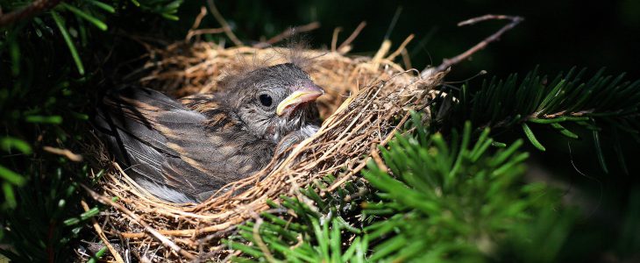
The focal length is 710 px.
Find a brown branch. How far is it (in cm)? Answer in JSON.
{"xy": [479, 45], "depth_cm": 22.0}
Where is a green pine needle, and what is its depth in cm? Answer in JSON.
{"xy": [68, 41], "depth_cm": 16.6}
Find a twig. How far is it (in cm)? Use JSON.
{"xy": [140, 223], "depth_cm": 20.5}
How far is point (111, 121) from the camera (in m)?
0.24
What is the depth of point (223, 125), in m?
0.26
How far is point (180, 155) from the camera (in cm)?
24.3
